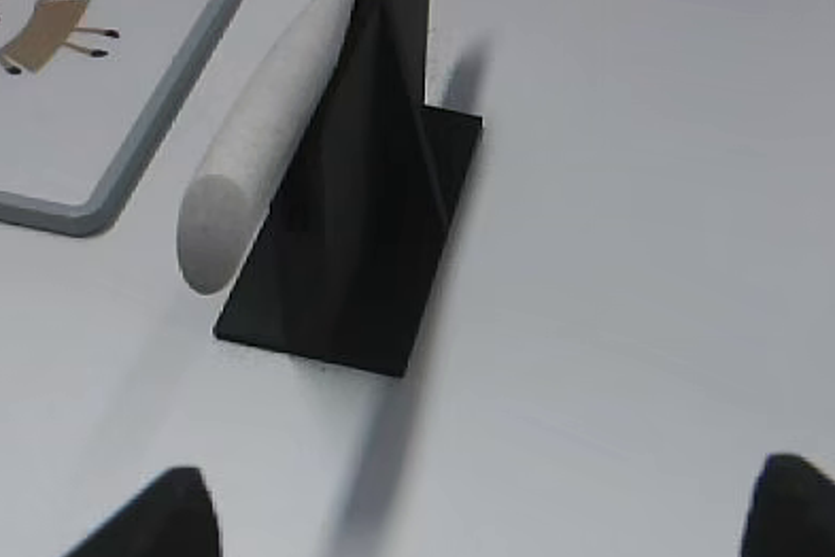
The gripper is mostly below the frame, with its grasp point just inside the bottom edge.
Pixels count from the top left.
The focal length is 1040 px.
would 200 mm of forward travel leave the gripper short of the whitish knife handle located at <247, 160>
No
Does the whitish knife handle located at <247, 160> appear on the left or right relative to the tool tip?
Aligning the TCP with the whitish knife handle located at <247, 160> requires a shift to the left.
